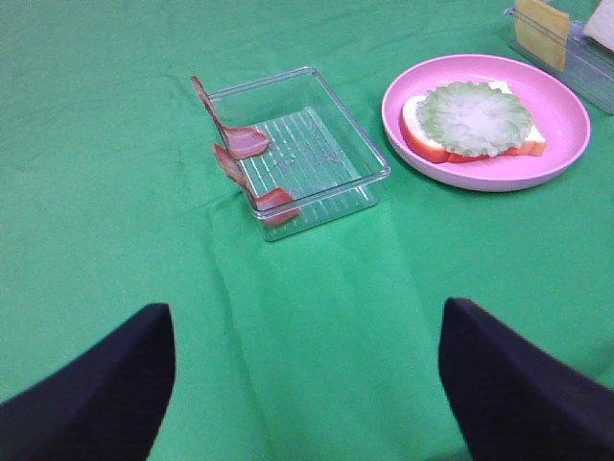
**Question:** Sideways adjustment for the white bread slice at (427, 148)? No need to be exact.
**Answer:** Right: 5 in.

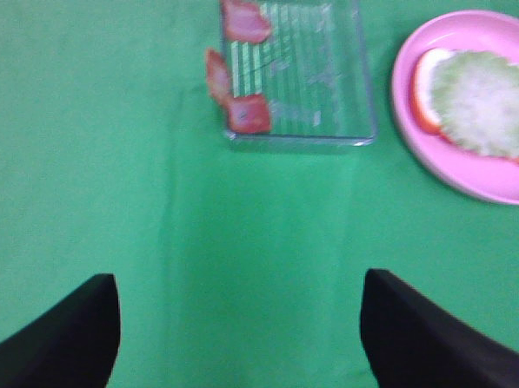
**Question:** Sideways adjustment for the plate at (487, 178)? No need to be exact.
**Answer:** Right: 10 in.

